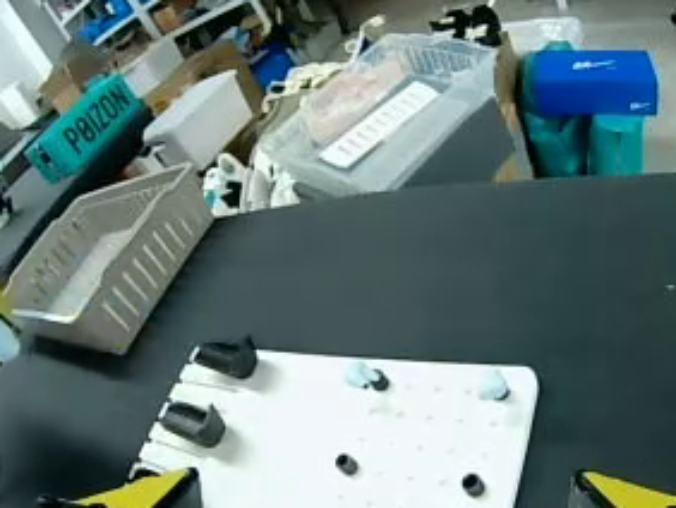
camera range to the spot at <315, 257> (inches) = 18.5
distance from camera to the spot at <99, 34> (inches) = 159.7
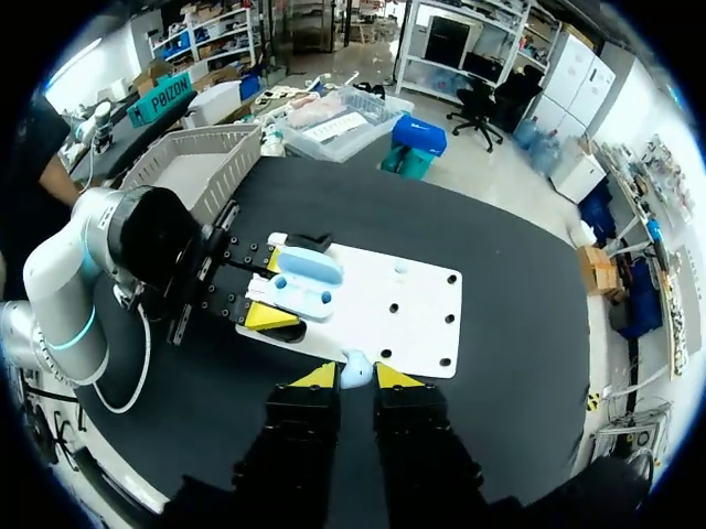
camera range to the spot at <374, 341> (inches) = 11.2
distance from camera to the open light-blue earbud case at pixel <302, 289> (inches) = 6.1
